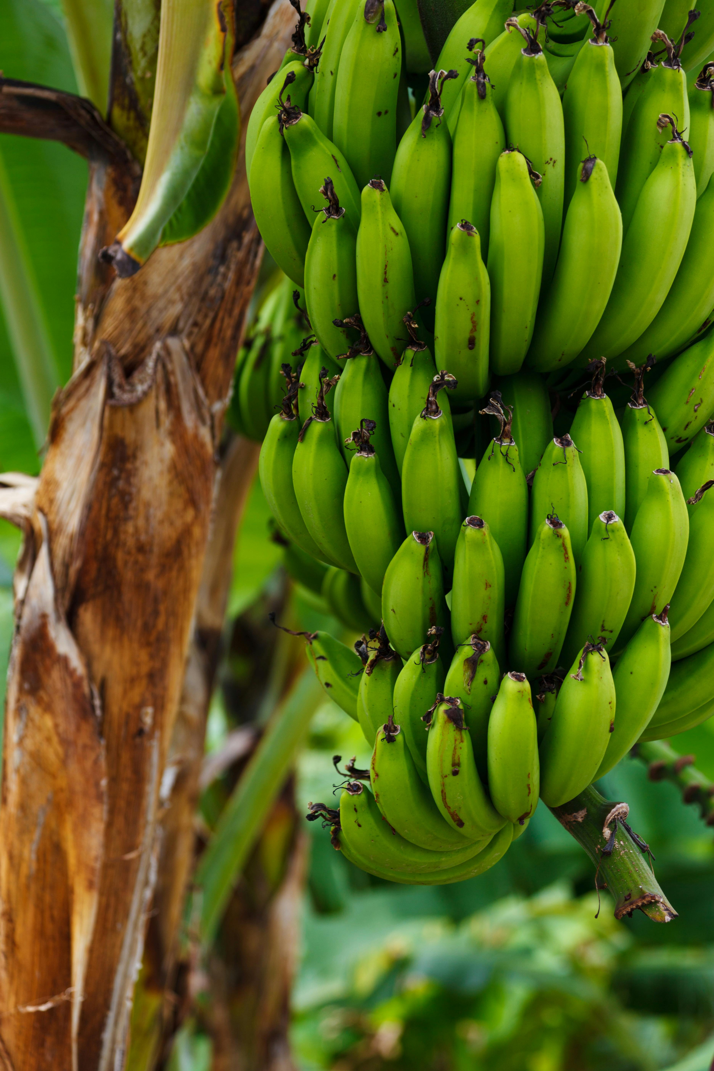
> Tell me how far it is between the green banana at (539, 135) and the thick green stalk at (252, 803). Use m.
0.741 m
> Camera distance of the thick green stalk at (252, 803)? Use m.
1.162 m
